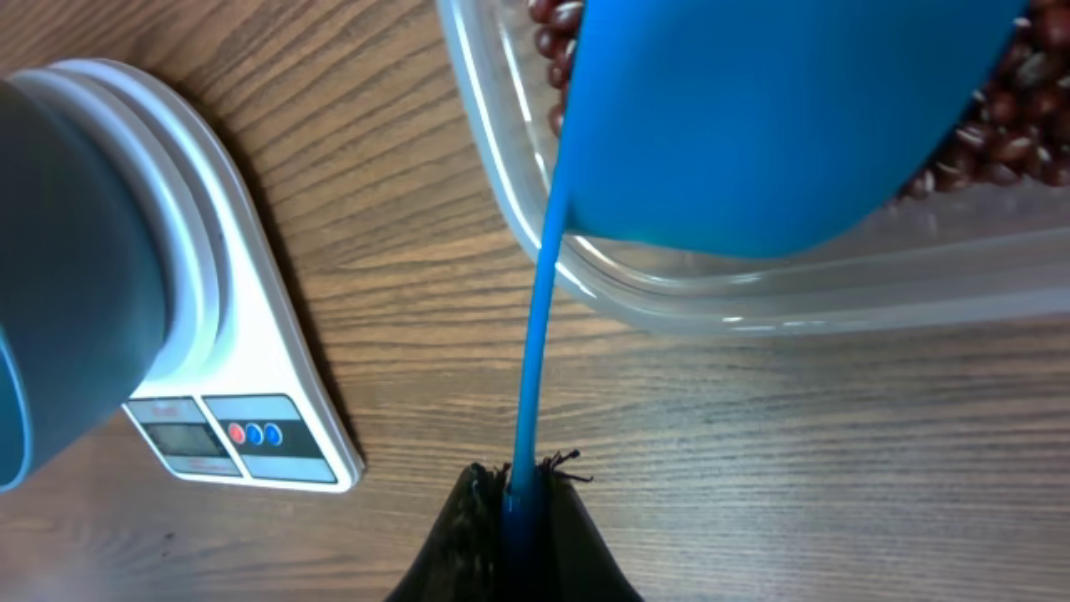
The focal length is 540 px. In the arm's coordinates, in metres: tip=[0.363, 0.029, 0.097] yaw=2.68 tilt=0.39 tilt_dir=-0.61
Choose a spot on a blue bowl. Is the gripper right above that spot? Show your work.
Blue bowl: at (84, 300)
Where the gripper would land: (647, 297)
Error right in the picture ≈ -0.174 m
Error up in the picture ≈ -0.001 m
Picture right, in the arm's axes = (cos(yaw), sin(yaw)) = (cos(2.68), sin(2.68)) = (-0.895, 0.445)
Picture up, in the arm's axes = (-sin(yaw), cos(yaw)) = (-0.445, -0.895)
Move = error right × picture right + error up × picture up = -0.174 × (-0.895, 0.445) + (-0.001) × (-0.445, -0.895) = (0.156, -0.077) m
Target = tip + move = (0.363, 0.029) + (0.156, -0.077) = (0.519, -0.048) m
Distance to move = √(0.156² + (-0.077)²) = 0.174 m
Lined up (within 0.02 m)? 0.174 ≥ 0.02, so no
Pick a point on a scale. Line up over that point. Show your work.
Scale: at (228, 408)
Where the gripper would land: (647, 297)
Error right in the picture ≈ -0.199 m
Error up in the picture ≈ -0.085 m
Picture right, in the arm's axes = (cos(yaw), sin(yaw)) = (cos(2.68), sin(2.68)) = (-0.895, 0.445)
Picture up, in the arm's axes = (-sin(yaw), cos(yaw)) = (-0.445, -0.895)
Move = error right × picture right + error up × picture up = -0.199 × (-0.895, 0.445) + (-0.085) × (-0.445, -0.895) = (0.216, -0.012) m
Target = tip + move = (0.363, 0.029) + (0.216, -0.012) = (0.579, 0.017) m
Distance to move = √(0.216² + (-0.012)²) = 0.216 m
Lined up already (within 0.02 m)? 0.216 ≥ 0.02, so no
